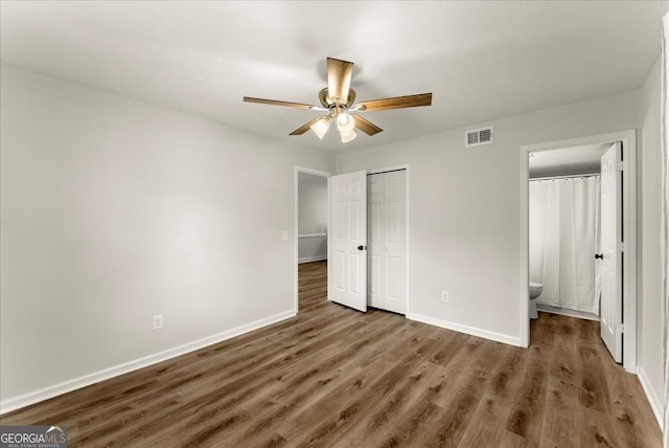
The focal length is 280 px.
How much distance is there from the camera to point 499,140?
3.17 metres

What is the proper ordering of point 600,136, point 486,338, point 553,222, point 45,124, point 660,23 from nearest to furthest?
point 660,23 < point 45,124 < point 600,136 < point 486,338 < point 553,222

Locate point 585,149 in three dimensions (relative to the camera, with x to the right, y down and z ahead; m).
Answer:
(3.06, -0.91, 3.46)

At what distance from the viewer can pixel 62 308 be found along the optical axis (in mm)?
2242

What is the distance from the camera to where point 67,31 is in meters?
1.72

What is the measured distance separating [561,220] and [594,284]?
3.24 feet

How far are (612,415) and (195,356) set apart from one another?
3438 millimetres

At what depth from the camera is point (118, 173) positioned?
253 cm

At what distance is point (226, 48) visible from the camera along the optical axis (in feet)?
6.12

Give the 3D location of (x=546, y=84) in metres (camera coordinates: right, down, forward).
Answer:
(1.77, -1.17, 2.38)

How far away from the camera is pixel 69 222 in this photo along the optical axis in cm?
228

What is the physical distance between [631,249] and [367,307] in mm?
3061

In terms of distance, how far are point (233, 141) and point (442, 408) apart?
3310 mm

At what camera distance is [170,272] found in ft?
9.38

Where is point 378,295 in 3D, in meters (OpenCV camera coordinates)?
(0.68, 1.10, 4.36)

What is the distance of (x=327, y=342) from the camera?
3.16 m

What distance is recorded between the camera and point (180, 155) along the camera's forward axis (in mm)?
2928

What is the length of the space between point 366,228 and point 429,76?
2374 mm

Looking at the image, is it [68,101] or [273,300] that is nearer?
[68,101]

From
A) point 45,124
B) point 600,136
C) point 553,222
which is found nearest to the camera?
point 45,124

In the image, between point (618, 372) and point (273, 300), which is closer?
point (618, 372)

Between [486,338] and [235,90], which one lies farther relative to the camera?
[486,338]

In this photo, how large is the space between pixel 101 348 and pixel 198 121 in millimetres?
2301
